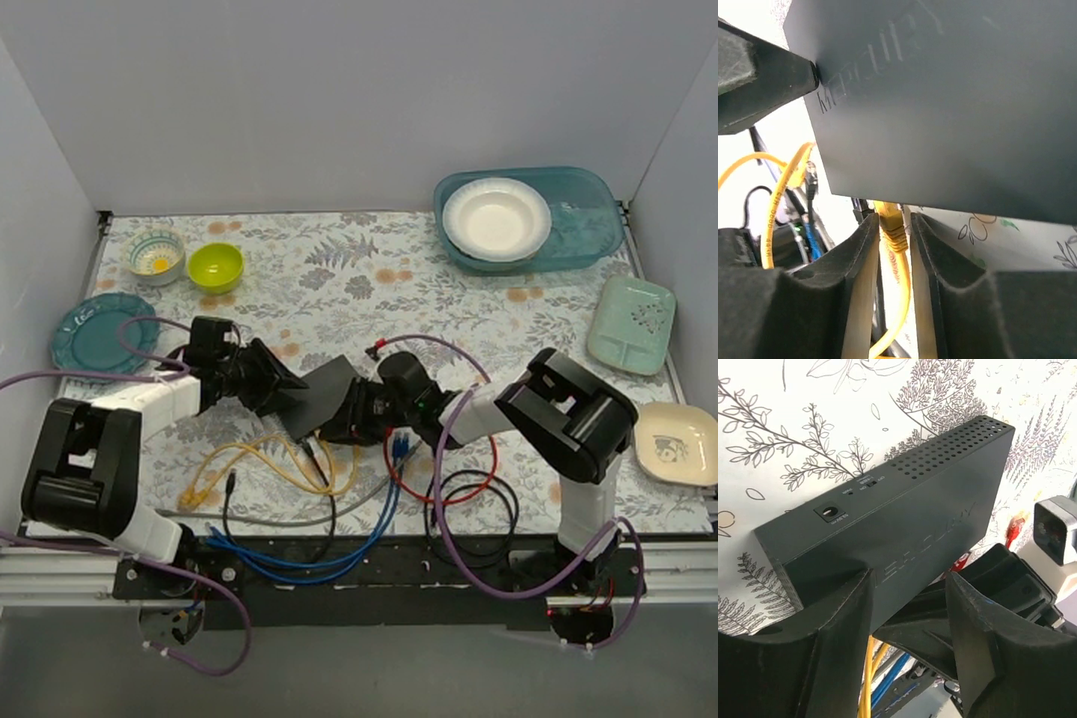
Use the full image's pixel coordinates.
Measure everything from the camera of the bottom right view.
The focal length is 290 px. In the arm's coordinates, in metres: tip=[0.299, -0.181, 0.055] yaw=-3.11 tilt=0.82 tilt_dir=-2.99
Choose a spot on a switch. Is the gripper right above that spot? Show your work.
Switch: at (902, 501)
Going straight down, the gripper lands at: (886, 559)
Offset right in the image ≈ 0.012 m
Offset up in the image ≈ 0.033 m
Image right, in the arm's axes = (cos(yaw), sin(yaw)) = (cos(-3.11), sin(-3.11)) = (-1.000, -0.032)
Image up, in the arm's axes = (-sin(yaw), cos(yaw)) = (0.032, -1.000)
Move = offset right · image right + offset up · image up = 0.012 · (-1.000, -0.032) + 0.033 · (0.032, -1.000) = (-0.011, -0.033) m
New position = tip + move = (0.299, -0.181) + (-0.011, -0.033) = (0.288, -0.214) m
Distance to move = √((-0.011)² + (-0.033)²) = 0.035 m
Lined up (within 0.02 m)? 0.035 ≥ 0.02, so no
